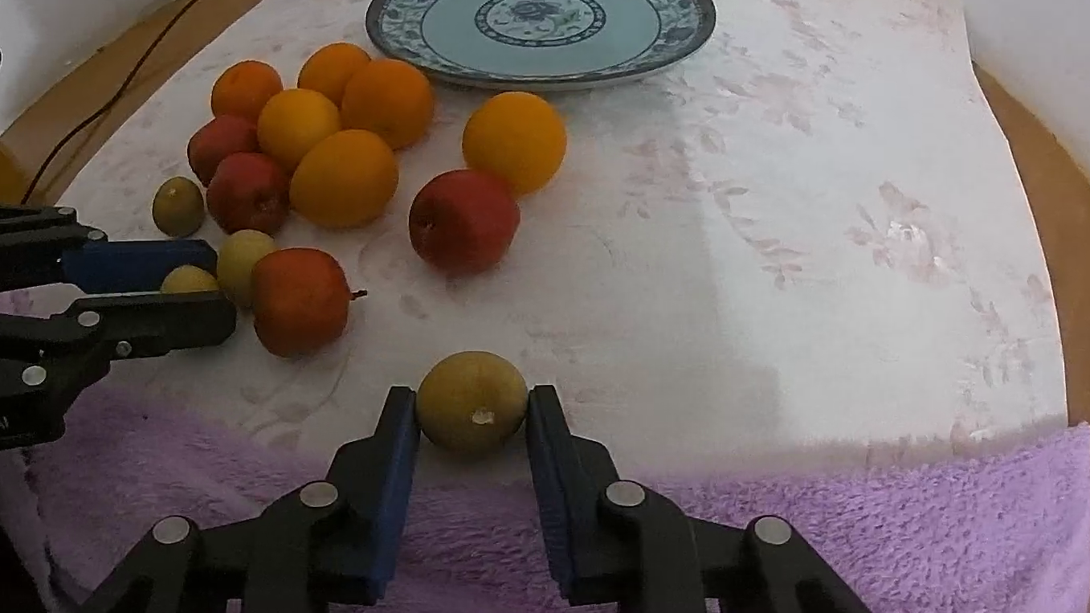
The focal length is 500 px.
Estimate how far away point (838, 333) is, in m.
0.125
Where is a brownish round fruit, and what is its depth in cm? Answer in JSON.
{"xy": [302, 294], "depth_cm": 13.1}
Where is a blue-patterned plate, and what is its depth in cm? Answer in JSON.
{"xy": [543, 14], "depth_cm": 23.1}
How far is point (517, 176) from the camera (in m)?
0.152
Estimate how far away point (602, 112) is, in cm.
19.0
